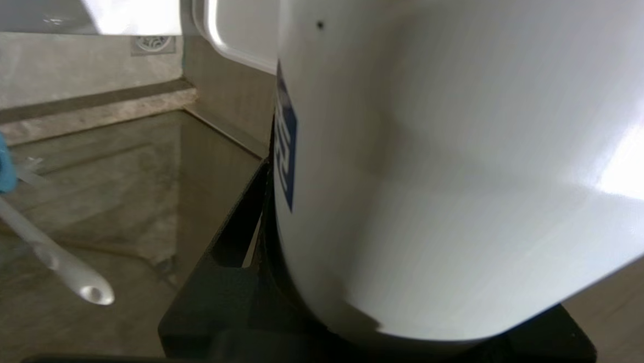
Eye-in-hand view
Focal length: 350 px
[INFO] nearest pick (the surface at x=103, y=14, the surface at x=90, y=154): the surface at x=103, y=14
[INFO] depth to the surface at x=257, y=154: 77 cm
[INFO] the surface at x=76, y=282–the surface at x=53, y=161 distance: 43 cm
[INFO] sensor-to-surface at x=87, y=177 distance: 76 cm
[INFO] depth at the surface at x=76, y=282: 37 cm
